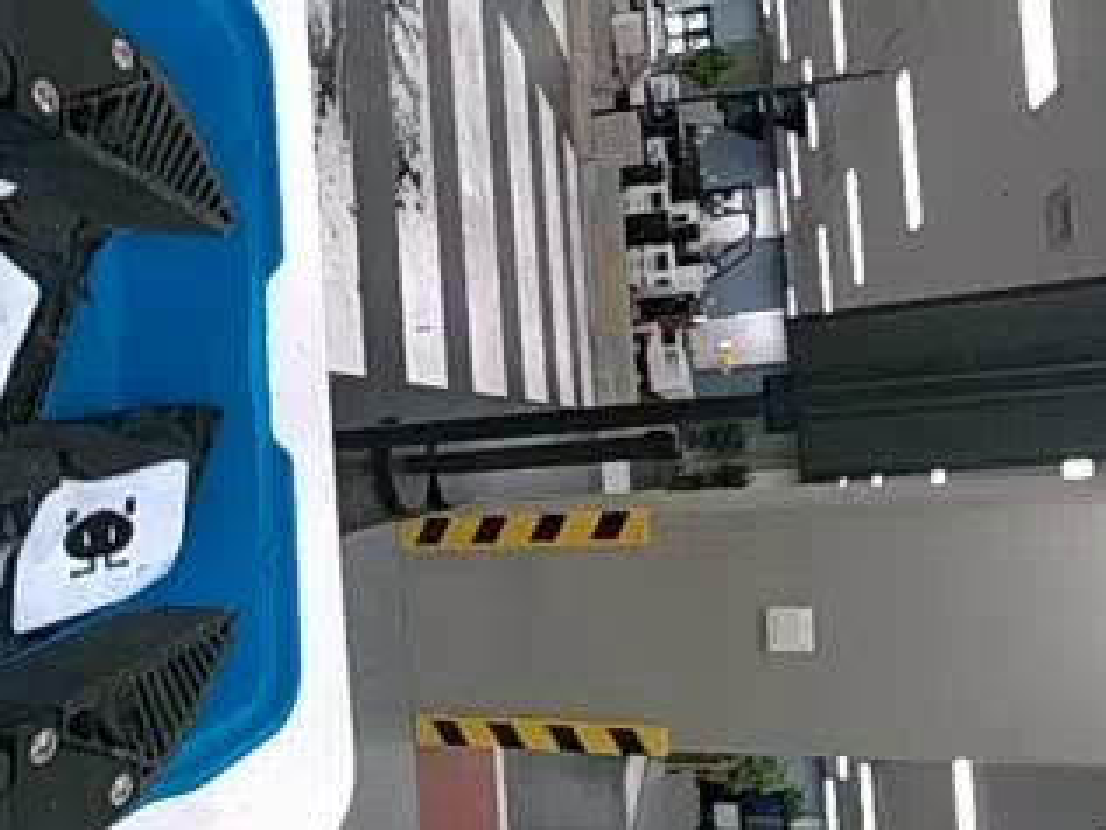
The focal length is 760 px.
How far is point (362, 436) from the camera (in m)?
1.68
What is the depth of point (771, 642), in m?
2.15
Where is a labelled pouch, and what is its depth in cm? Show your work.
Location: (43, 516)
Edge pixels: (18, 427), (90, 609)
Span in pixels = √((90 - 18)² + (609 - 427)²) = 196 px
Actual span ≈ 6.6 cm
Distance from the camera = focal length × actual span / span in pixels = 760 × 6.6 / 196 = 25.6 cm
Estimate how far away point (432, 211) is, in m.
2.98
